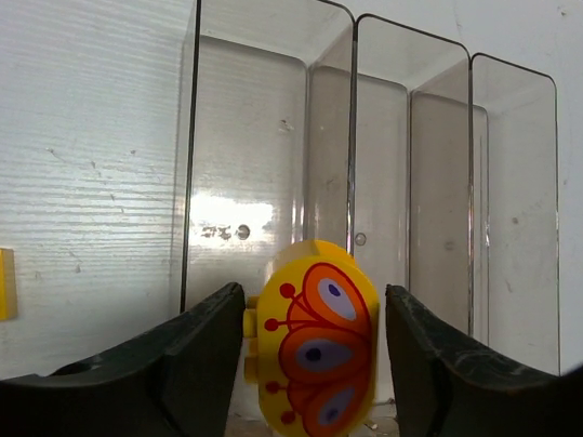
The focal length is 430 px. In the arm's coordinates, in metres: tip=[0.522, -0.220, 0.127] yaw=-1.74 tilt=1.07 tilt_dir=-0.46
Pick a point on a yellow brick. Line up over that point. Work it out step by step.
Yellow brick: at (9, 296)
Going straight down, the gripper lands at: (314, 293)
Gap right in the picture ≈ -0.105 m
Gap up in the picture ≈ -0.002 m
Picture right, in the arm's axes = (cos(yaw), sin(yaw)) = (cos(-1.74), sin(-1.74)) = (-0.168, -0.986)
Picture up, in the arm's axes = (-sin(yaw), cos(yaw)) = (0.986, -0.168)
Move = gap right × picture right + gap up × picture up = -0.105 × (-0.168, -0.986) + (-0.002) × (0.986, -0.168) = (0.016, 0.104) m
Goal = tip + move = (0.522, -0.220) + (0.016, 0.104) = (0.538, -0.116) m
Length of the move = √(0.016² + 0.104²) = 0.105 m
Lined up before moving (within 0.02 m)? 0.105 ≥ 0.02, so no
